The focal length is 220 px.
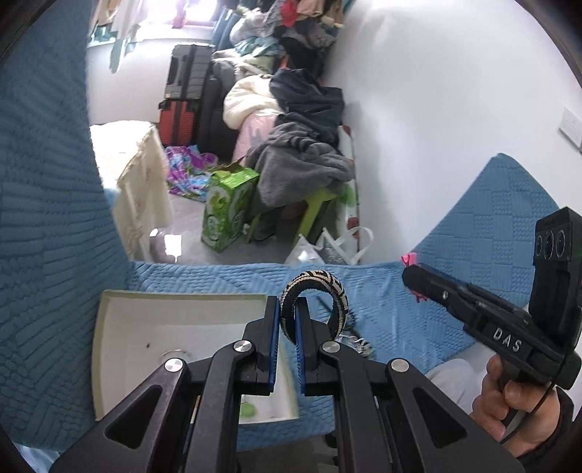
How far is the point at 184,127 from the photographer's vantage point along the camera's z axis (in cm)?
126.6

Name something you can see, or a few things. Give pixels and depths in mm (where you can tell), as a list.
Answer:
- blue quilted cover [226, 280]: 431 mm
- cream-covered table [142, 189]: 535 mm
- black-and-cream patterned bangle [315, 302]
- green carton [227, 211]: 838 mm
- lime-green stool [317, 211]: 821 mm
- red suitcase [175, 120]: 1206 mm

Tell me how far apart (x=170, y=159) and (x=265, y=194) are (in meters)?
0.81

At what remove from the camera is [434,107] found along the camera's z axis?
21.88 inches

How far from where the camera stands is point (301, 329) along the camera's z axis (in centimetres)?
9.1

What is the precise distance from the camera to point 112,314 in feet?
0.80

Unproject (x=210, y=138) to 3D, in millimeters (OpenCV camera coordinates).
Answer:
(-496, -689, 1298)

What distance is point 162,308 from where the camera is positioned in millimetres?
284

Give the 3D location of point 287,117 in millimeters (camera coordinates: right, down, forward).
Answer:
(7, -532, 840)

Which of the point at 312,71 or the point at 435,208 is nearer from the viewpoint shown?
the point at 435,208

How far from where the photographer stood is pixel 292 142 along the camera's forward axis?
73.6 centimetres

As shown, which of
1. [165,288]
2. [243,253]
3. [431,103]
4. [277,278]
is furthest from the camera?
[243,253]

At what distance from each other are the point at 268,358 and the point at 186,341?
31.7 centimetres

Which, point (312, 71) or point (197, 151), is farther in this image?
point (197, 151)

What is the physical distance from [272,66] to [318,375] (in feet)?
4.84

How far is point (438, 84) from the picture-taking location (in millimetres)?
512

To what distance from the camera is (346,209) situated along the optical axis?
935 millimetres

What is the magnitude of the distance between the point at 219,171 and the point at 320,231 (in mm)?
460
